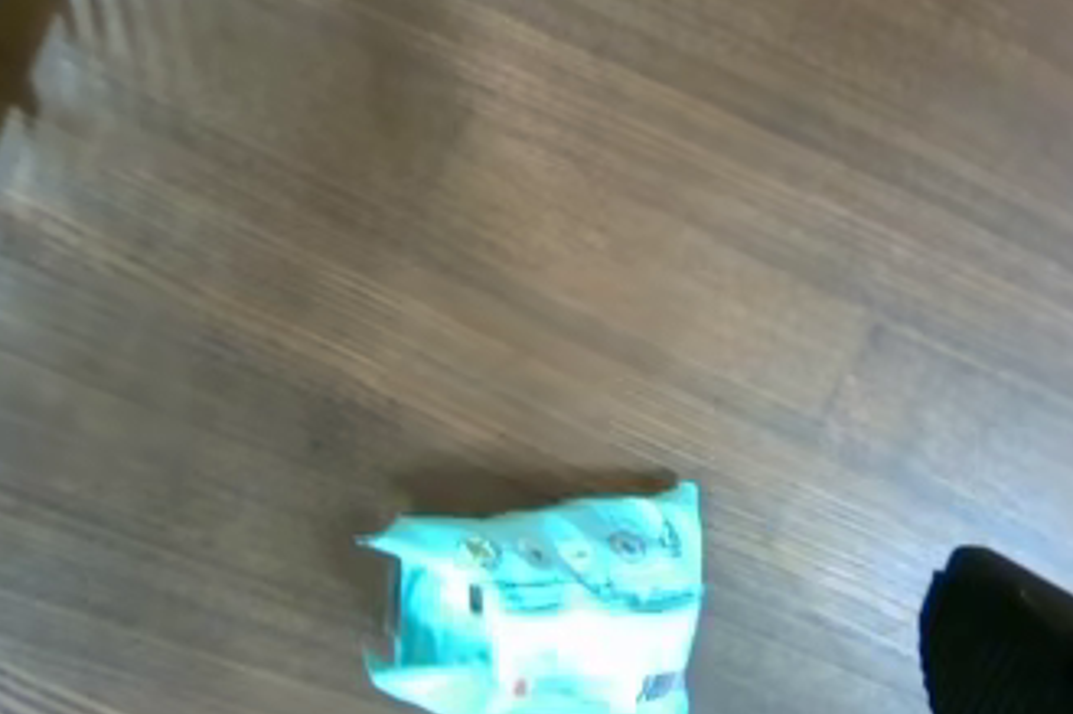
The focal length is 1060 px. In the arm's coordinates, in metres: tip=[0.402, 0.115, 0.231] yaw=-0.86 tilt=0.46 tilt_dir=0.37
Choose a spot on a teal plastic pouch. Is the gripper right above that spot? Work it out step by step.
Teal plastic pouch: pixel (539, 604)
Spot straight below the gripper: (276, 323)
Error right in the image ≈ 0.075 m
Error up in the image ≈ -0.079 m
Image right, in the arm's axes = (cos(yaw), sin(yaw)) = (cos(-0.86), sin(-0.86)) = (0.652, -0.758)
Image up, in the arm's axes = (-sin(yaw), cos(yaw)) = (0.758, 0.652)
Move = error right × image right + error up × image up = 0.075 × (0.652, -0.758) + (-0.079) × (0.758, 0.652) = (-0.011, -0.108) m
New position = tip + move = (0.402, 0.115) + (-0.011, -0.108) = (0.391, 0.007) m
Distance to move = √((-0.011)² + (-0.108)²) = 0.109 m
Lined up (within 0.02 m)? 0.109 ≥ 0.02, so no
